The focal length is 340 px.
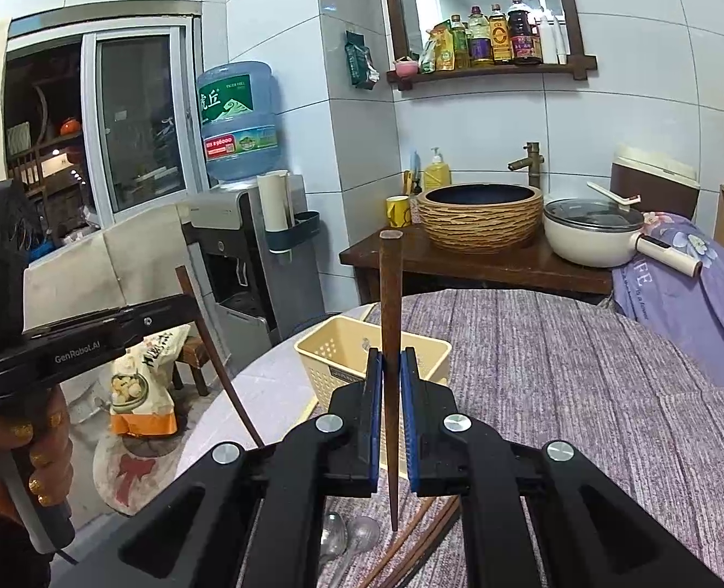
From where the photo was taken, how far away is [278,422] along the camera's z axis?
440 mm

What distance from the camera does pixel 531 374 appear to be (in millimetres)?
436

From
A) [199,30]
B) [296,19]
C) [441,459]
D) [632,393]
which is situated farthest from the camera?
[199,30]

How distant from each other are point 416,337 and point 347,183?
0.836 meters

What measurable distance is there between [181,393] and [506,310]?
2.372 feet

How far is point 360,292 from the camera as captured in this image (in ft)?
3.876

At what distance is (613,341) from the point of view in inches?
17.41

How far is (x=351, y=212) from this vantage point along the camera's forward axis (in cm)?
108.5

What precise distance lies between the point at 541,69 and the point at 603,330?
84.9cm

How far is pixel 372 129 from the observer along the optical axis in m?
1.103

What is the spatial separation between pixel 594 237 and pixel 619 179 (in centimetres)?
29.5

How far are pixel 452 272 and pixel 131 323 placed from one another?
0.797m

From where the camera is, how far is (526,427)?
0.355m

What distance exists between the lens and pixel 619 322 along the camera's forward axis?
47.8 centimetres

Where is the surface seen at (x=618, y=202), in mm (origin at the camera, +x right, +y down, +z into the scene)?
(634, -219, 634)

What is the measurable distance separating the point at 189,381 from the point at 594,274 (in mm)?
1001

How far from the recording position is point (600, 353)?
0.429 m

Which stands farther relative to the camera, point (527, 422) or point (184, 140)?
point (184, 140)

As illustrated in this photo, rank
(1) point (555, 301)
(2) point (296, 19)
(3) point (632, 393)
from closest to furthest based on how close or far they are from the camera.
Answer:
(3) point (632, 393)
(1) point (555, 301)
(2) point (296, 19)

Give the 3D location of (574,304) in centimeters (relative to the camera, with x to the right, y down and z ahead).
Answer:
(41.6, 2.8, 56.7)

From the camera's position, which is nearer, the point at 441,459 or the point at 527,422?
the point at 441,459

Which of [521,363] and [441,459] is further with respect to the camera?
[521,363]

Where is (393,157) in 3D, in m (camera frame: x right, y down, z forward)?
(0.118, -0.532, 1.235)
